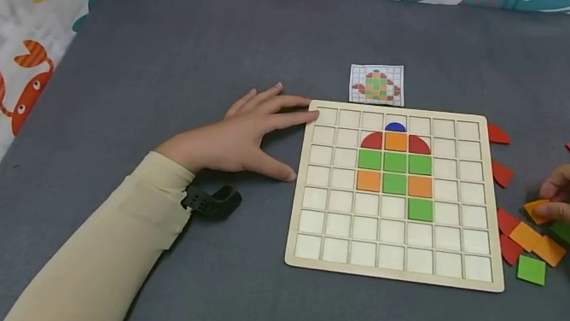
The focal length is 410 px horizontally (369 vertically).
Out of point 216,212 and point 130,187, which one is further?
point 216,212

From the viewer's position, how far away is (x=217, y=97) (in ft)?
1.809

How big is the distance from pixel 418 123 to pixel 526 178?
13.7cm

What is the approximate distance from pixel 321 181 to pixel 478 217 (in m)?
0.176

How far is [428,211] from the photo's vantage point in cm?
46.3

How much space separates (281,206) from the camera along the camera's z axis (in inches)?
18.96

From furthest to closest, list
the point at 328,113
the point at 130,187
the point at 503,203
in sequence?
the point at 328,113 → the point at 503,203 → the point at 130,187

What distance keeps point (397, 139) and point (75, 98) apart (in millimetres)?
433

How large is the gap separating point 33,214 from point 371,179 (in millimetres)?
393

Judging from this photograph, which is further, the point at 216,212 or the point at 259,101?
the point at 259,101

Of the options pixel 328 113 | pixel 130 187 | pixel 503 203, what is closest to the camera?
pixel 130 187

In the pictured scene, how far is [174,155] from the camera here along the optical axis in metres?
0.430

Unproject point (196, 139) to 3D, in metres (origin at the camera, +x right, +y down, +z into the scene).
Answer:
(-0.094, -0.026, 0.445)

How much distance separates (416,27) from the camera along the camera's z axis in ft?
1.860

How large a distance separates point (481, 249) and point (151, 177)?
34.6 cm

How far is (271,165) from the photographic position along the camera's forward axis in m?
0.458

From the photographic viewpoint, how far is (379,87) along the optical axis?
53.5 centimetres

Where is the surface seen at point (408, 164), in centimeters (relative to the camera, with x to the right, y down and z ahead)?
(14.5, 0.4, 48.6)

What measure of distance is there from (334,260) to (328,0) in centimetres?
41.6

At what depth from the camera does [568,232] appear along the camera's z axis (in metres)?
0.447

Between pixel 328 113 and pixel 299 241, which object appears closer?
pixel 299 241

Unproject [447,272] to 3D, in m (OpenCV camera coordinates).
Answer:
(0.166, 0.124, 0.439)

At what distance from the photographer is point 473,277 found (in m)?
0.435
